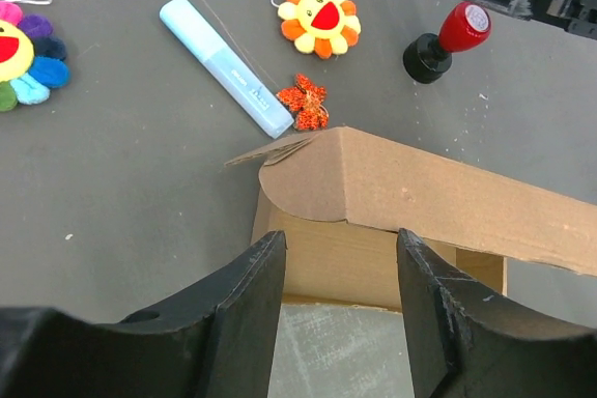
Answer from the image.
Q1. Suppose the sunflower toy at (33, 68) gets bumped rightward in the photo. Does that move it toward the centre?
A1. yes

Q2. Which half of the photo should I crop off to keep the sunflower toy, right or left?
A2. right

